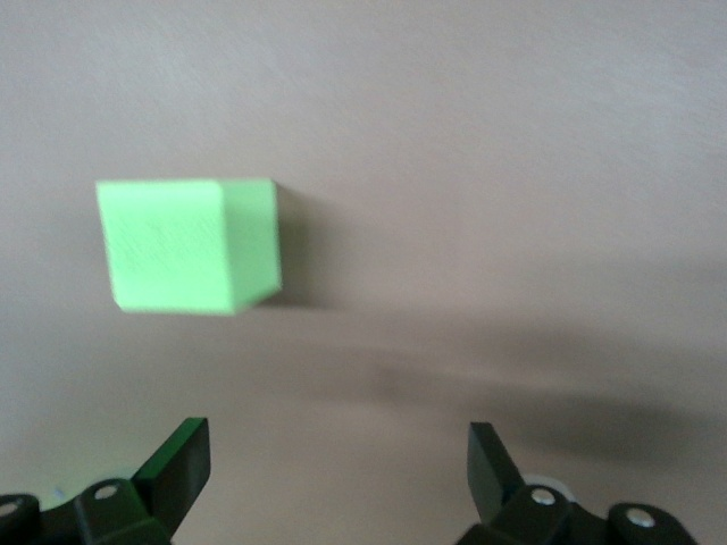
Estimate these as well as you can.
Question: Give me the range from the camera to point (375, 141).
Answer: It's about 0.227 m away.

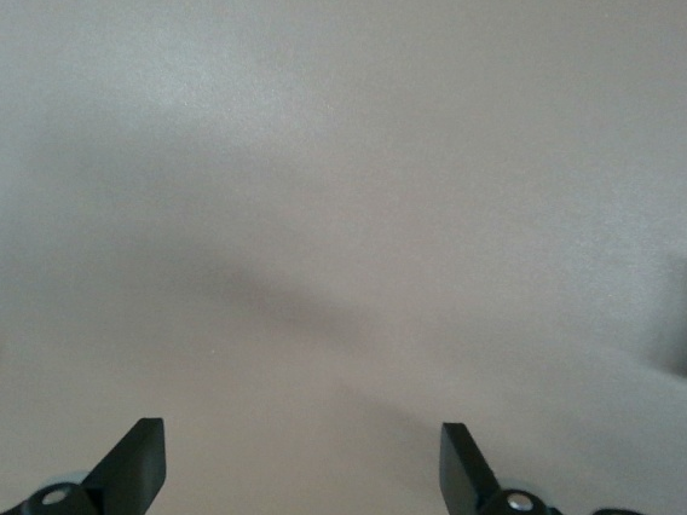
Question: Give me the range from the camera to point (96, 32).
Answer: It's about 0.285 m away.

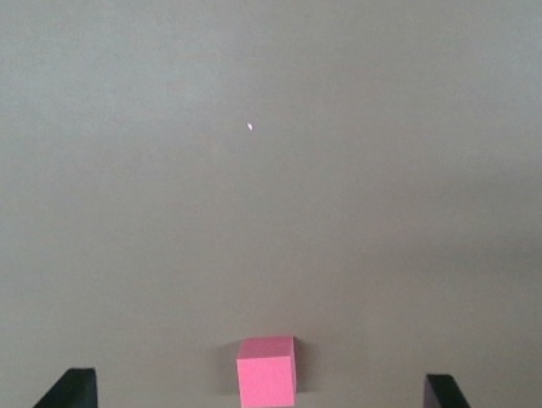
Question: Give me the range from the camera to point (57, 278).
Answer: It's about 0.679 m away.

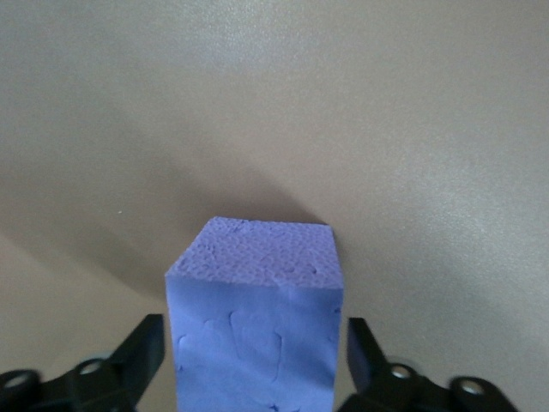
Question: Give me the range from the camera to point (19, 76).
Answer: It's about 0.153 m away.

